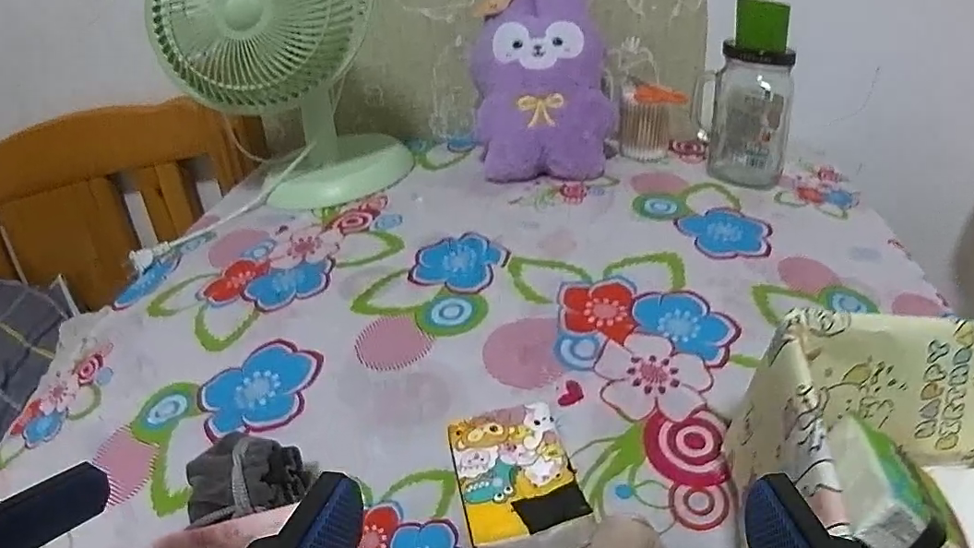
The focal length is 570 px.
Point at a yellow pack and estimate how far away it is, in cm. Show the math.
Position in the image: (526, 482)
Endpoints: (461, 501), (574, 472)
Apparent size = sqrt((574 - 461)^2 + (501 - 472)^2) = 117 px
Real size: about 5.0 cm
Depth = focal length * real size / apparent size = 570 * 5.0 / 117 = 24.4 cm
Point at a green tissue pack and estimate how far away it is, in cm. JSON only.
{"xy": [890, 492], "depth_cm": 16.8}
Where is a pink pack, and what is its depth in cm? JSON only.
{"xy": [207, 547], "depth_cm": 20.0}
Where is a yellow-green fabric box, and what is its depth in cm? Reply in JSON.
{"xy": [973, 363], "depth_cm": 20.2}
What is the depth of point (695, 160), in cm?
59.1
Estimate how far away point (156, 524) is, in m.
0.237
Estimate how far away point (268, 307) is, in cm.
38.9
